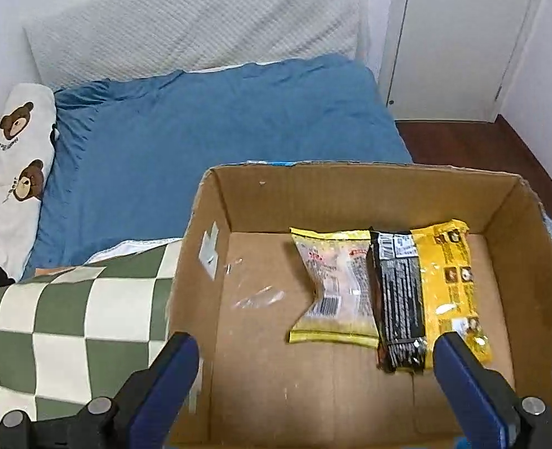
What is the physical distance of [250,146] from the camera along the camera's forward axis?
1034mm

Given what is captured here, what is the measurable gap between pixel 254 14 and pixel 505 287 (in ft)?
4.420

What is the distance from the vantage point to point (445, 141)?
1753 millimetres

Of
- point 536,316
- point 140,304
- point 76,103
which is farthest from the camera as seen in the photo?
point 76,103

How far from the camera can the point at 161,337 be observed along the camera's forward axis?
31.0 centimetres

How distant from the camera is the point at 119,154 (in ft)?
3.371

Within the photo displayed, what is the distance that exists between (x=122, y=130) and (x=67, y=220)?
39.2cm

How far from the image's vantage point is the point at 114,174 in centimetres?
97.5

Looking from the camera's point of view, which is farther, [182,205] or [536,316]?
[182,205]

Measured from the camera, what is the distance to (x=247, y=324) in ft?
1.047

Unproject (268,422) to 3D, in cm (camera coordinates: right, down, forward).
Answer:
(-1.0, 17.4, 26.7)

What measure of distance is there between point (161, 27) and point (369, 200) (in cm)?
129.5

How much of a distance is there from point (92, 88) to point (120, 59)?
172mm

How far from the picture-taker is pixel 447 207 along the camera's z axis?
334mm

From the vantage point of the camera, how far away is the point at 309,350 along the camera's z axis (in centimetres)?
29.9

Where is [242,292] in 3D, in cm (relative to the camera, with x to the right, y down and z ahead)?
(-3.4, 6.8, 33.9)

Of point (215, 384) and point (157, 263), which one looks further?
point (157, 263)

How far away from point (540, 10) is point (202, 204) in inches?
82.04

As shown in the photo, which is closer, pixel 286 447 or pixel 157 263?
pixel 286 447

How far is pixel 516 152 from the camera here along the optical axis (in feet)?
5.577

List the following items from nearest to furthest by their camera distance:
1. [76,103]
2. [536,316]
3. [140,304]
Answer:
[536,316], [140,304], [76,103]

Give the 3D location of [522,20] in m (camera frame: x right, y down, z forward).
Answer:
(1.306, -1.161, 1.268)

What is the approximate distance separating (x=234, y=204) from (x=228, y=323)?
119 millimetres
